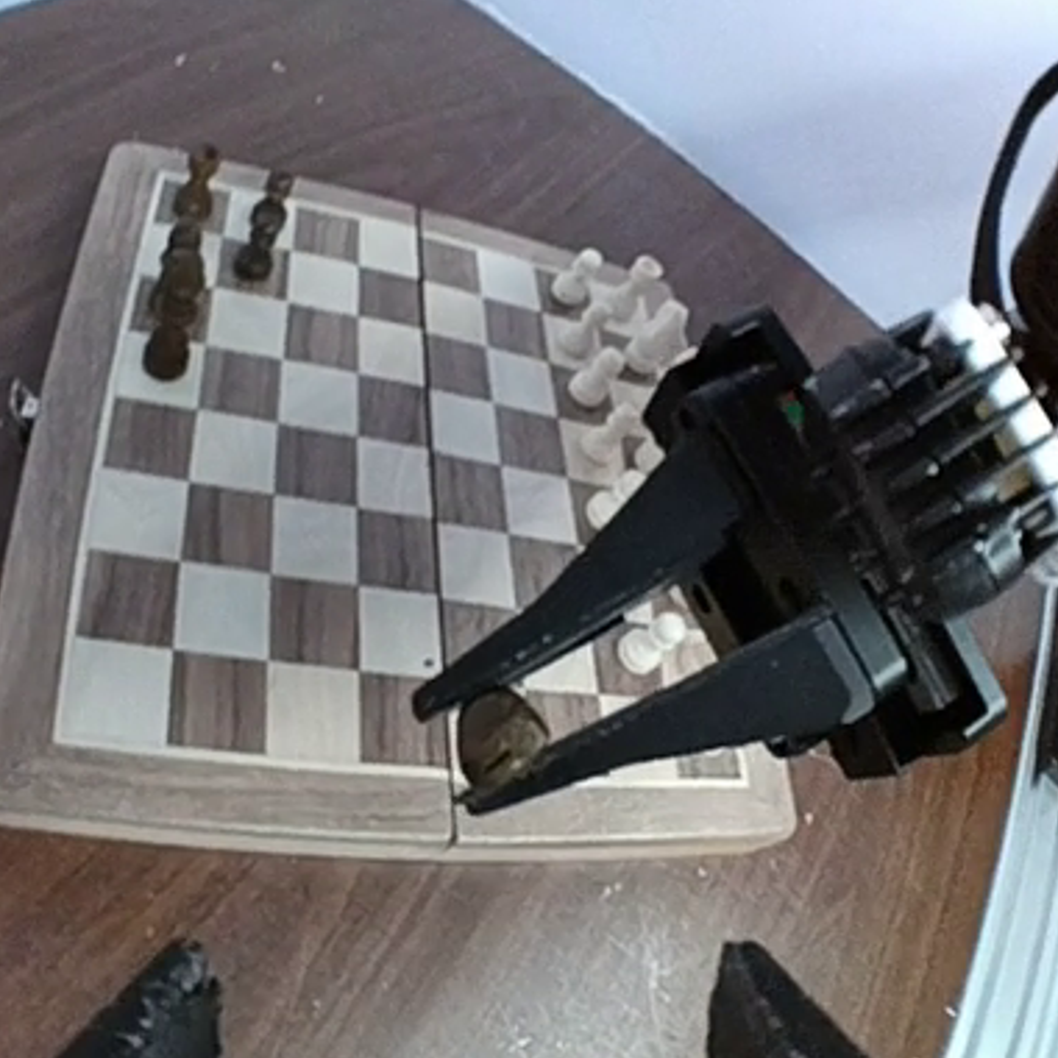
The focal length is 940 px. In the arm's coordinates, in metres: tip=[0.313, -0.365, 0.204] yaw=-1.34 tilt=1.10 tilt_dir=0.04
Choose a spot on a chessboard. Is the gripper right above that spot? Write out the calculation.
Chessboard: at (260, 541)
Spot straight below the gripper: (225, 1050)
Error right in the picture ≈ -0.012 m (measured in the arm's xy plane; from this camera angle, the point appears right of the landing spot)
Error up in the picture ≈ 0.159 m
Picture right, in the arm's axes = (cos(yaw), sin(yaw)) = (cos(-1.34), sin(-1.34)) = (0.229, -0.973)
Picture up, in the arm's axes = (-sin(yaw), cos(yaw)) = (0.973, 0.229)
Move = error right * picture right + error up * picture up = -0.012 * (0.229, -0.973) + 0.159 * (0.973, 0.229) = (0.152, 0.048) m
Target = tip + move = (0.313, -0.365) + (0.152, 0.048) = (0.465, -0.317) m
Distance to move = sqrt(0.152^2 + 0.048^2) = 0.159 m
Lined up (within 0.02 m)? 0.159 >= 0.02, so no
